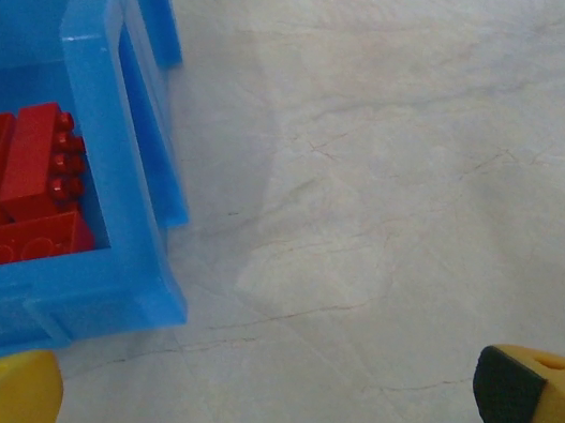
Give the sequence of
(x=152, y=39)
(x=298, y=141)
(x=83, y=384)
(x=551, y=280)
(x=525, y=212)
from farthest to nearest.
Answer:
(x=152, y=39) > (x=298, y=141) > (x=525, y=212) > (x=551, y=280) > (x=83, y=384)

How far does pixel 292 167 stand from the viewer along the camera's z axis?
22.1 cm

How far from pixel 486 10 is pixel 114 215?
316mm

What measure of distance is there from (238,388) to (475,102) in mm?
204

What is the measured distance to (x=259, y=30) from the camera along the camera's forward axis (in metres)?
0.309

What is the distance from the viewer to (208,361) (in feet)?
0.524

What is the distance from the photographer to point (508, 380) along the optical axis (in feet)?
0.276

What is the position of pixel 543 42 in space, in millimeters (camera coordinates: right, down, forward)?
(171, -111, 284)

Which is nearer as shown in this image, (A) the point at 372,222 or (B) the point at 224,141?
(A) the point at 372,222

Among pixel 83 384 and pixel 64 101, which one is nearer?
pixel 83 384

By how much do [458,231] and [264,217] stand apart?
8.8 cm

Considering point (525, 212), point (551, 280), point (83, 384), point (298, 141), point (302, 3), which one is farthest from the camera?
point (302, 3)

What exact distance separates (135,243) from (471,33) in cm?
27.7

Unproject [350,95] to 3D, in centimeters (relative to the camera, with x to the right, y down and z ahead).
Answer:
(4.1, -7.0, 25.6)

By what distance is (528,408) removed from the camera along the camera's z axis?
3.10 inches

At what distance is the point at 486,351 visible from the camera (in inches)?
3.62

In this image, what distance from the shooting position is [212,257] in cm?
18.9

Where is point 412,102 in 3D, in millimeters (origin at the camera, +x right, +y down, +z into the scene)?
(76, -64, 250)

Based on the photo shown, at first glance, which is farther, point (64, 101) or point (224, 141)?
point (64, 101)

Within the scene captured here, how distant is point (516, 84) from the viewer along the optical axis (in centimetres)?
25.7

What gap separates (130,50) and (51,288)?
7.6 centimetres

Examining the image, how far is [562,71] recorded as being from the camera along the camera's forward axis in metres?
0.263

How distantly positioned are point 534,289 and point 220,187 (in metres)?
0.146
